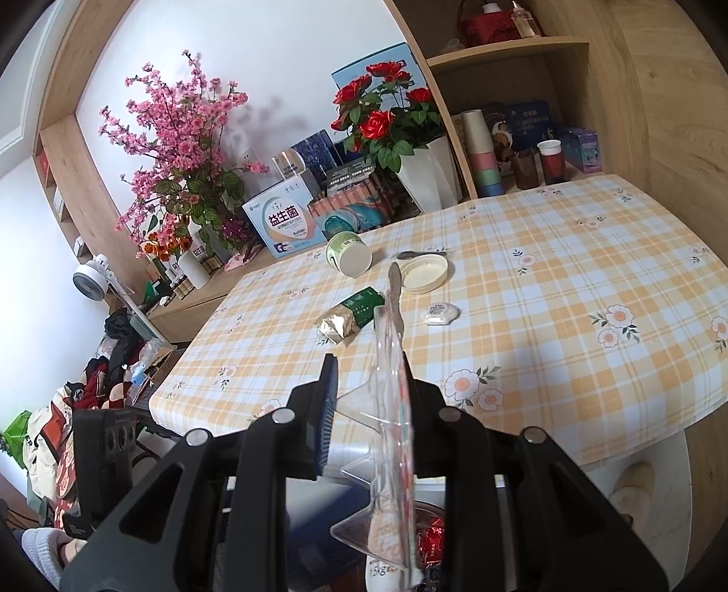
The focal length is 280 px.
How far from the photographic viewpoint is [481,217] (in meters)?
0.542

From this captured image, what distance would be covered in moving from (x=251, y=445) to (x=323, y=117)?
109.2 centimetres

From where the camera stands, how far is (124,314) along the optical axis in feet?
4.749

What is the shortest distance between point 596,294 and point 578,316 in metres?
0.048

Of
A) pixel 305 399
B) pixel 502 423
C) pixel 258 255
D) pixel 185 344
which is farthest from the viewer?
pixel 185 344

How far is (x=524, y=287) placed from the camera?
34.5 centimetres

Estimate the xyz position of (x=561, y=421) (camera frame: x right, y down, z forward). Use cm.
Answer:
(18.1, 11.6, 19.5)

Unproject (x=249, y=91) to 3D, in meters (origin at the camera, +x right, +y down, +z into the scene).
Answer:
(-0.467, -0.827, 0.858)

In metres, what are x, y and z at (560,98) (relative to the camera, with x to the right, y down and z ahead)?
(0.622, -0.624, 0.568)

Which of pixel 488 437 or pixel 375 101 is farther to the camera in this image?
pixel 375 101

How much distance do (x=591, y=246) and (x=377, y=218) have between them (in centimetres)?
52.2

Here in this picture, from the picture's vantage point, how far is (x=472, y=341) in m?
0.321

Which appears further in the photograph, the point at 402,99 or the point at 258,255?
the point at 258,255

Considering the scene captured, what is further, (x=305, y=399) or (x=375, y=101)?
(x=375, y=101)

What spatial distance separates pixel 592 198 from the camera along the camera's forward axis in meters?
0.418

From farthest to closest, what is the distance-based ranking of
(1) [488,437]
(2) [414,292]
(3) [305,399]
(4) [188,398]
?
(4) [188,398], (2) [414,292], (3) [305,399], (1) [488,437]

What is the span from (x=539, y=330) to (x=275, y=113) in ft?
3.708

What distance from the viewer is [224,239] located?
1142 mm

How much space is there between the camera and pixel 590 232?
0.355m

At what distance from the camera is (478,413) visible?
0.247 meters

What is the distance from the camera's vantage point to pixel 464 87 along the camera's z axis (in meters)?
0.684

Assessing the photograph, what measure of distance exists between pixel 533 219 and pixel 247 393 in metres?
0.598

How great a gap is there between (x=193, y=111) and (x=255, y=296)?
778 mm
